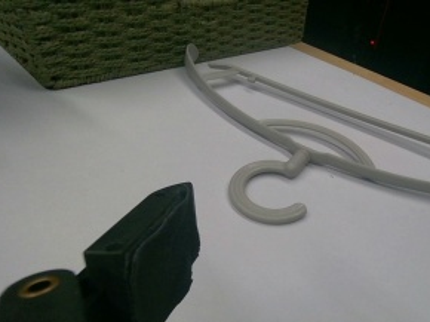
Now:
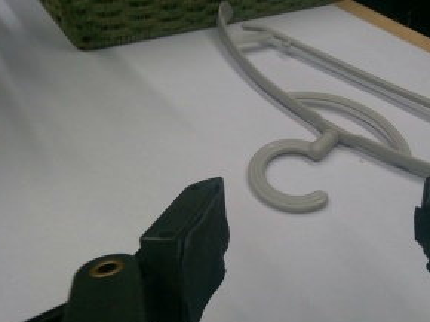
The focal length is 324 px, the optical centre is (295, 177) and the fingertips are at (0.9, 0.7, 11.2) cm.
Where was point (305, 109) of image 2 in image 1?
[276, 134]
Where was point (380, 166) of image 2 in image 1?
[349, 180]
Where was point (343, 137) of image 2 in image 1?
[313, 156]
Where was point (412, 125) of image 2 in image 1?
[372, 144]
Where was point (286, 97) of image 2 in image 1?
[258, 124]
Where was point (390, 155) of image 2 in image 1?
[358, 168]
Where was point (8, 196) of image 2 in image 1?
out of view
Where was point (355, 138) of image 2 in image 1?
[324, 156]
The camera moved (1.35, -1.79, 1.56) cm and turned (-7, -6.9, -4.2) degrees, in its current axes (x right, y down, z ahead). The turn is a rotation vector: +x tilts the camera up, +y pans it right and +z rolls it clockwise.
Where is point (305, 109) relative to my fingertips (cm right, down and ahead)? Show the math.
In image 1: (276, 134)
Lens distortion: small
With the camera's turn undone = (276, 134) rotated by (7, 6.9, 4.2) degrees = (320, 93)
Shift in y = 93 - 109 = -16 px
Pixels from centre = 93 - 177 = -84 px
Depth = (focal length * move down - pixels from centre * move ahead) / shift = (324 * (-1.79) - (-84) * 1.56) / (-16) = (-579.96 - (-131.04)) / (-16) = -448.92 / (-16) = 28.1 cm
Right of the camera = (x - centre x) * depth / focal length = (305 - 295) * 28.1 / 324 = 0.9 cm
Down from the camera = (y - centre y) * depth / focal length = (109 - 177) * 28.1 / 324 = -5.9 cm
Offset = (right, down, depth) - fingertips = (0.9, -5.9, 28.1) - (0.9, 0.7, 11.2) = (0.0, -6.6, 16.9) cm
Between the fingers? no
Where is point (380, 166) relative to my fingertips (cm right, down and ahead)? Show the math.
In image 1: (349, 180)
Lens distortion: small
With the camera's turn undone = (349, 180) rotated by (7, 6.9, 4.2) degrees = (392, 145)
Shift in y = 145 - 166 = -21 px
Pixels from centre = 145 - 177 = -32 px
Depth = (focal length * move down - pixels from centre * move ahead) / shift = (324 * (-1.79) - (-32) * 1.56) / (-21) = (-579.96 - (-49.92)) / (-21) = -530.04 / (-21) = 25.2 cm
Right of the camera = (x - centre x) * depth / focal length = (380 - 295) * 25.2 / 324 = 6.6 cm
Down from the camera = (y - centre y) * depth / focal length = (166 - 177) * 25.2 / 324 = -0.9 cm
Offset = (right, down, depth) - fingertips = (6.6, -0.9, 25.2) - (0.9, 0.7, 11.2) = (5.7, -1.6, 14.0) cm
Between the fingers? no
